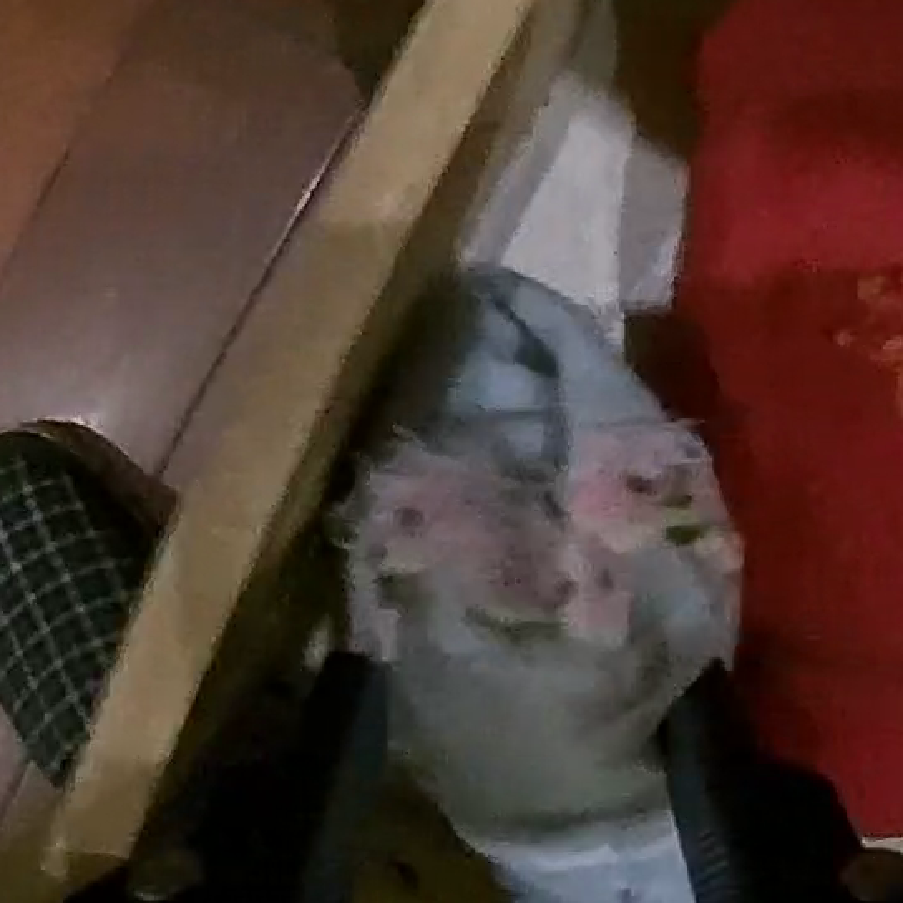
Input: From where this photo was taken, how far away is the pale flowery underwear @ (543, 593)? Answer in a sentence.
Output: The distance between the camera and the pale flowery underwear @ (543, 593) comes out to 10.8 cm.
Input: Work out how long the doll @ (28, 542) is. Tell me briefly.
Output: I can't find the doll in this picture.
